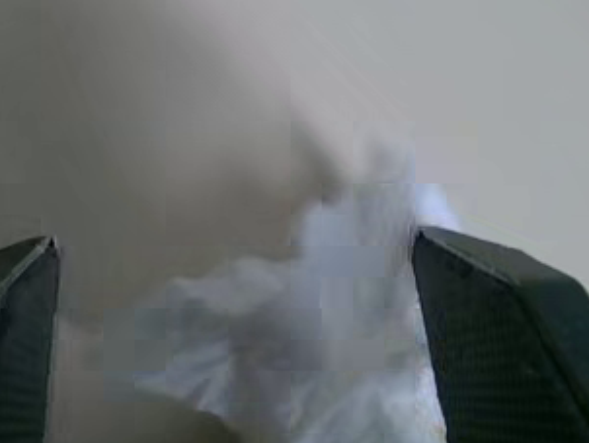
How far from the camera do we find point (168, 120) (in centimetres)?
12.4

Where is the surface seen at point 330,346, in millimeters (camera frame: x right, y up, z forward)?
(4, -17, 106)

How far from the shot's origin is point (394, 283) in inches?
4.54

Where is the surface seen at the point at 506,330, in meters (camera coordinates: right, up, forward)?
(0.020, -0.010, 0.078)

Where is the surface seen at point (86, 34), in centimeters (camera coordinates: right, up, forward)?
(-3.4, 3.1, 12.2)

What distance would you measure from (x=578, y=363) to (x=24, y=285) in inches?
2.20

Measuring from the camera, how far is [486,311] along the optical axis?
8.2cm

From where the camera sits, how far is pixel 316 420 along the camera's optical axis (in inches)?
4.00

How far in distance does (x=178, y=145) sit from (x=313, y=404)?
0.152 feet

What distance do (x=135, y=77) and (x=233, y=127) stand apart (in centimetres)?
1.9

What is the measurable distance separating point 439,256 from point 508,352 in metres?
0.02

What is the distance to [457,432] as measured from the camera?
0.09m

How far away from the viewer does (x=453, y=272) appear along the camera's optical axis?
9.1 cm

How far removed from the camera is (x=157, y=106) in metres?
0.12

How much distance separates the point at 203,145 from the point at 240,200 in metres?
0.01

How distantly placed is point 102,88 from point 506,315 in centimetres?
7.2

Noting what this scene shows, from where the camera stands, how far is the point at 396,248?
12.1cm

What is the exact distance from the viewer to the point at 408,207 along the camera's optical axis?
0.426ft
